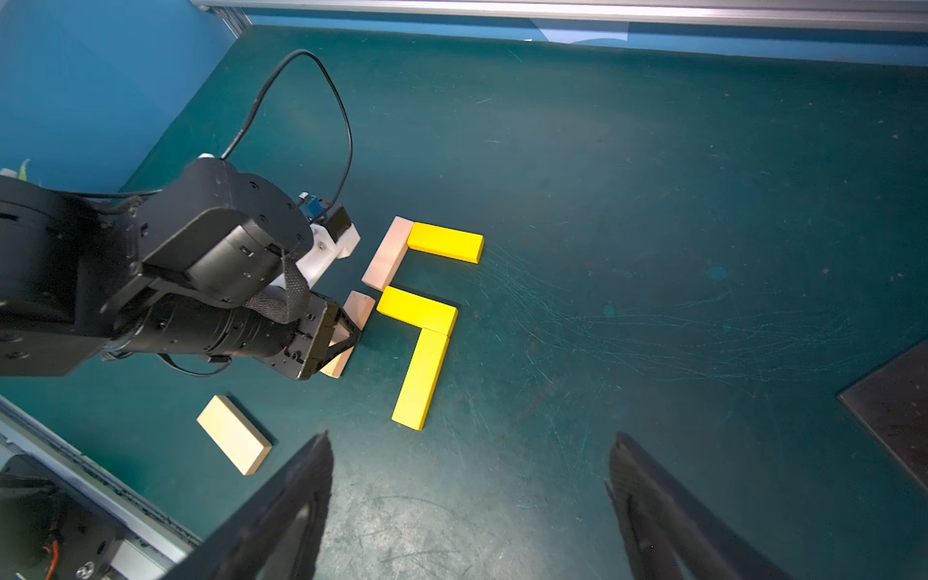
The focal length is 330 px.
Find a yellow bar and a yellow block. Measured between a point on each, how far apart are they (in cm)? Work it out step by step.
Yellow bar: pixel (423, 312), depth ≈ 36.9 cm
Yellow block: pixel (456, 244), depth ≈ 39.4 cm
Offset in the image plane ≈ 8.3 cm
Depth offset = 39.4 - 36.9 = 2.5 cm
Total distance = √(offset in the image plane² + depth offset²) = √(8.3² + 2.5²) = 8.7 cm
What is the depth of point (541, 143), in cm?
44.9
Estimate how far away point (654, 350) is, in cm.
32.6
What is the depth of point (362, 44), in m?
0.61
